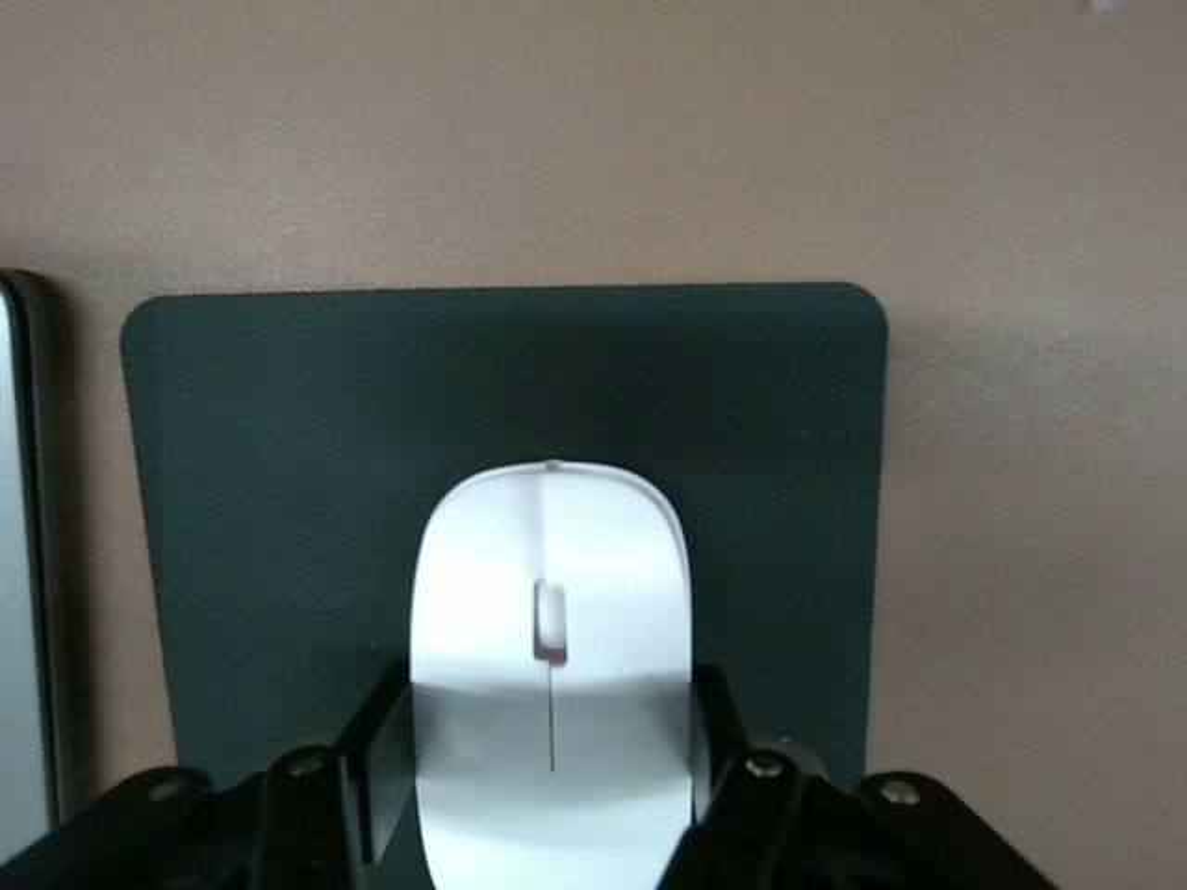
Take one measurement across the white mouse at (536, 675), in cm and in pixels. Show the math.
True size: about 5.6 cm
Edges: (412, 675), (689, 675)
Size in pixels = 689 - 412 = 277 px
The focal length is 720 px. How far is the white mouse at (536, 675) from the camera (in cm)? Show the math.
Depth = focal length * true size / size in pixels = 720 * 5.6 / 277 = 14.6 cm
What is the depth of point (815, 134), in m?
0.15
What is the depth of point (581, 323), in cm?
15.2
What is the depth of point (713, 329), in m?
0.15
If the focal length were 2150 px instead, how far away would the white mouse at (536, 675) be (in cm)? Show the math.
Depth = focal length * true size / size in pixels = 2150 * 5.6 / 277 = 43.5 cm
